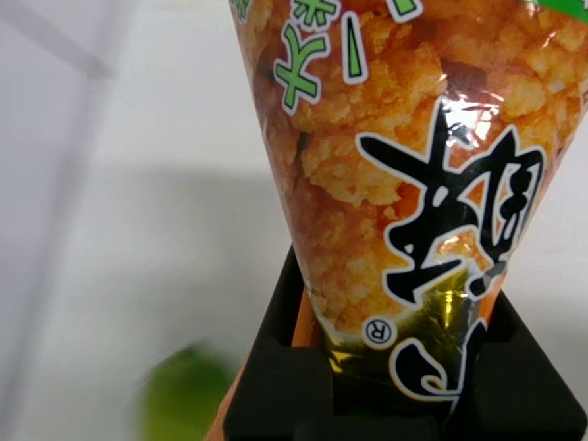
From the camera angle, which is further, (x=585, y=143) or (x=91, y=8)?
(x=91, y=8)

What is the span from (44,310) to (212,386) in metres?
0.166

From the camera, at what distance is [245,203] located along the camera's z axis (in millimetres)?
313

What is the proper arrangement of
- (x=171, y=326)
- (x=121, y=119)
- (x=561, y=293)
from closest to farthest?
(x=561, y=293) < (x=171, y=326) < (x=121, y=119)

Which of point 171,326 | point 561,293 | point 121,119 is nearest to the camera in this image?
point 561,293

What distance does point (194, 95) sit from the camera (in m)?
0.349

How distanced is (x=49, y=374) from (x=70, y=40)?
261 millimetres

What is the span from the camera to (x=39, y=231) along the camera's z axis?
0.366 meters

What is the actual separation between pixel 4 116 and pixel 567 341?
433mm

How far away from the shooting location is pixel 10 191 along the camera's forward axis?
35.7cm

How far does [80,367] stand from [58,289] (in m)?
0.066

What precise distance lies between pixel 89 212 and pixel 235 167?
130mm

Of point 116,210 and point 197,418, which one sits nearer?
point 197,418

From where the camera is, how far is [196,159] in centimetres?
33.5

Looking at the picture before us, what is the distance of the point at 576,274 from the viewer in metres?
0.248

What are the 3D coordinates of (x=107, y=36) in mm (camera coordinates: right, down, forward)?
(-150, -150, 370)

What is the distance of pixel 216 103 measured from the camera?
34.1 centimetres

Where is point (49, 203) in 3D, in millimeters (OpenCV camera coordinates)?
(-196, -13, 369)

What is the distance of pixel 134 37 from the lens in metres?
0.378

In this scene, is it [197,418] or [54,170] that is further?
[54,170]

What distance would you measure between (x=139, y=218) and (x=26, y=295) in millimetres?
114

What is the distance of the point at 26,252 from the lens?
362 millimetres

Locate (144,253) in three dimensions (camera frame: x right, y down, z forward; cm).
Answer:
(-11.0, 2.5, 33.1)
